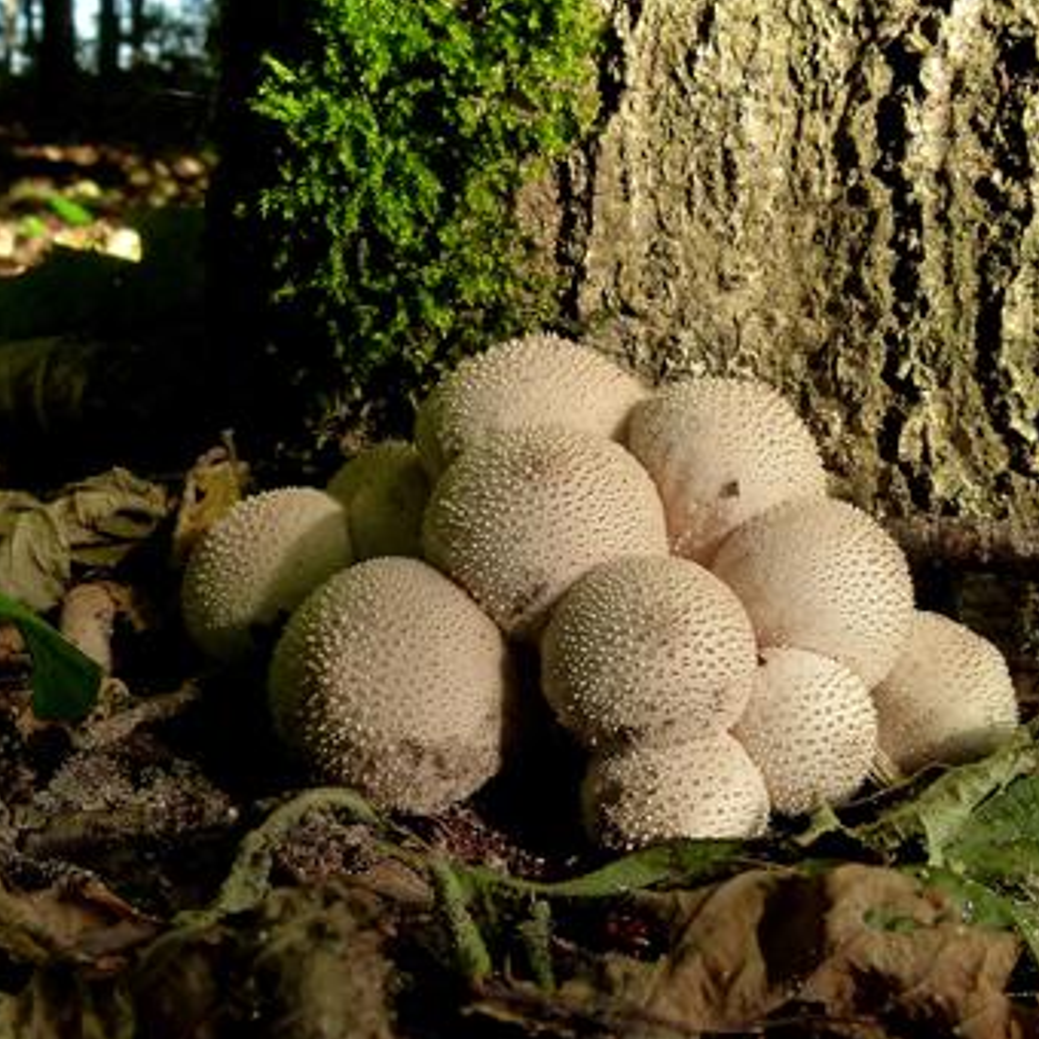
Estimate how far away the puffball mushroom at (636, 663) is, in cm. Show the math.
Opposite edges: (539, 651), (758, 651)
Actual size ≈ 3.3 cm
Size in pixels = 758 − 539 = 219 px
Focal length ≈ 1580 px
Distance = focal length × actual size ÷ size in pixels = 1580 × 3.3 ÷ 219 = 23.8 cm
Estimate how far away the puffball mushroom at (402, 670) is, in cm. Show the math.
Opposite edges: (404, 557), (404, 814)
Actual size ≈ 4.0 cm
Size in pixels = 814 − 557 = 257 px
Distance = focal length × actual size ÷ size in pixels = 1580 × 4.0 ÷ 257 = 24.6 cm
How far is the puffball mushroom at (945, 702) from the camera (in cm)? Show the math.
Opposite edges: (925, 610), (924, 768)
Actual size ≈ 2.6 cm
Size in pixels = √((925 − 924)² + (768 − 610)²) = 158 px
Distance = focal length × actual size ÷ size in pixels = 1580 × 2.6 ÷ 158 = 26.0 cm
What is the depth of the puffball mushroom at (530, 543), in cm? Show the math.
Opposite edges: (441, 572), (635, 458)
Actual size ≈ 3.6 cm
Size in pixels = √((635 − 441)² + (572 − 458)²) = 225 px
Distance = focal length × actual size ÷ size in pixels = 1580 × 3.6 ÷ 225 = 25.3 cm
